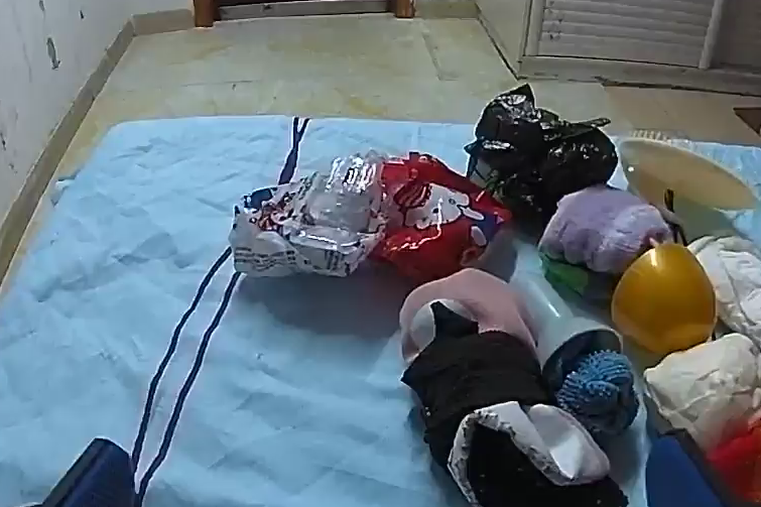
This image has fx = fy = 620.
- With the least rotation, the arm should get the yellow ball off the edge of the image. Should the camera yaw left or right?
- left
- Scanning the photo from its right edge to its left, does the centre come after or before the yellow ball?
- after
